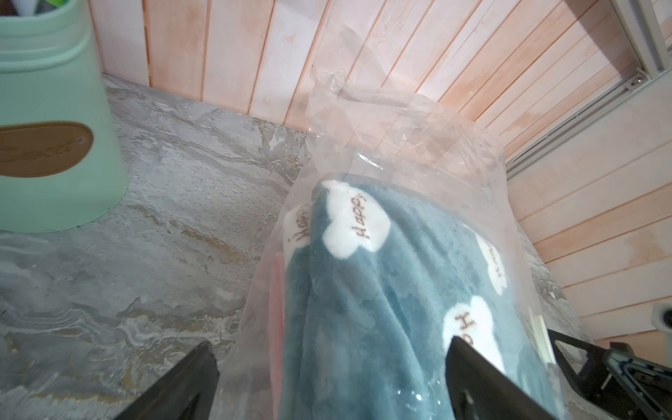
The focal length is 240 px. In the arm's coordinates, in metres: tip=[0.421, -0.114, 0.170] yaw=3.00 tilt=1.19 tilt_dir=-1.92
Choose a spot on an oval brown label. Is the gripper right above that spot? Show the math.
Oval brown label: at (66, 146)
Going straight down, the gripper lands at: (251, 381)
Error right in the image ≈ -0.161 m
Error up in the image ≈ 0.110 m
Image right, in the arm's axes = (cos(yaw), sin(yaw)) = (cos(3.00), sin(3.00)) = (-0.990, 0.141)
Image up, in the arm's axes = (-sin(yaw), cos(yaw)) = (-0.141, -0.990)
Move = error right · image right + error up · image up = -0.161 · (-0.990, 0.141) + 0.110 · (-0.141, -0.990) = (0.144, -0.132) m
Goal = tip + move = (0.421, -0.114) + (0.144, -0.132) = (0.565, -0.246) m
Length of the move = √(0.144² + (-0.132)²) = 0.195 m
Lined up (within 0.02 m)? 0.195 ≥ 0.02, so no
